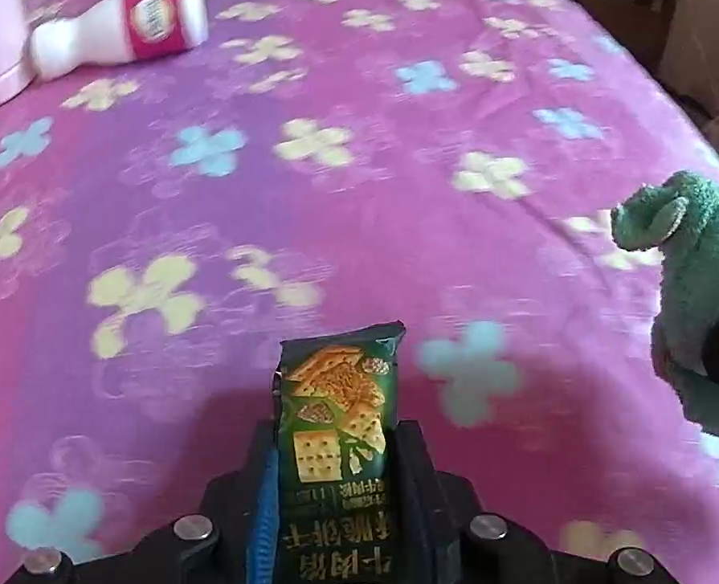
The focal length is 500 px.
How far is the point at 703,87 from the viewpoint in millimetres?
1218

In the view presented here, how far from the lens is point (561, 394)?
167mm

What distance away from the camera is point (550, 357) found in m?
0.176

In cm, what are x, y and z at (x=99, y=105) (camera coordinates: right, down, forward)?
(-14.6, -10.7, 23.8)

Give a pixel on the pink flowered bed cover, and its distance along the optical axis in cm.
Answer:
[252, 176], 21.3 cm

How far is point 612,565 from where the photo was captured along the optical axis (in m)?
0.064

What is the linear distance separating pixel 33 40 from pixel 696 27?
168.6 centimetres

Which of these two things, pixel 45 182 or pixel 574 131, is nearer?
pixel 45 182

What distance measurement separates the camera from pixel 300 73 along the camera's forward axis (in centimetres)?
27.0

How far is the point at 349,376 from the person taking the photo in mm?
119

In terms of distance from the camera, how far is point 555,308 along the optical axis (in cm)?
19.0

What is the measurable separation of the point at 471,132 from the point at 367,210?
8.9 cm

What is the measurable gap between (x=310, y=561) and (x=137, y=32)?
11.16 inches

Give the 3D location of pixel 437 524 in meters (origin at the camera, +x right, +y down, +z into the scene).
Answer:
(0.014, 0.040, 0.078)

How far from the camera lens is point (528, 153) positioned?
0.250 metres

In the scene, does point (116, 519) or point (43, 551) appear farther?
point (116, 519)

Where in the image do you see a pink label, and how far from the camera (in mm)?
(128, 31), 238 mm

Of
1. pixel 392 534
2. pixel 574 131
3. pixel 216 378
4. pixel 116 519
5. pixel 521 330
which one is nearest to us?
pixel 392 534

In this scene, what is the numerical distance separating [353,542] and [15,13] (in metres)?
0.329

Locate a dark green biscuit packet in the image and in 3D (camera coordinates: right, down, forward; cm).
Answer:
(338,481), at (-0.4, 4.1, 10.1)
